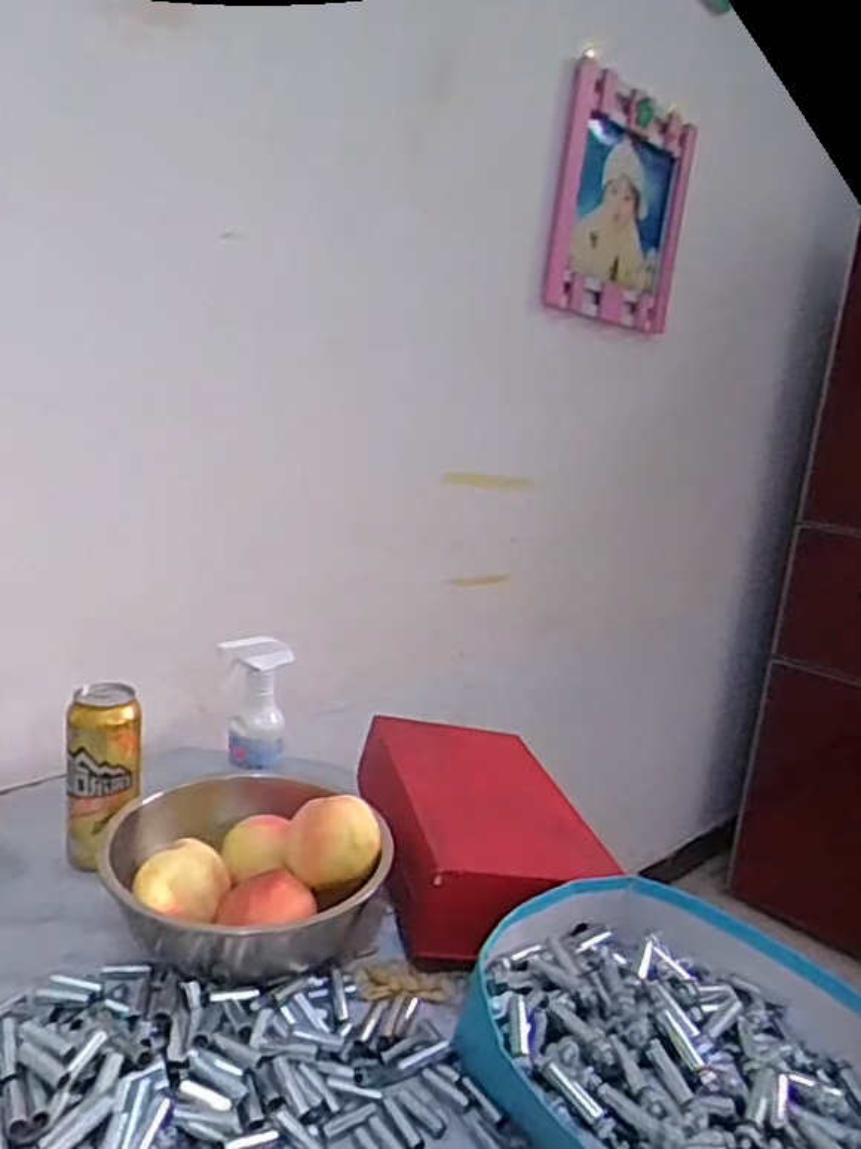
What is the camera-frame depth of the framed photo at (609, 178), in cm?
140.3
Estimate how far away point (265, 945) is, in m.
0.65
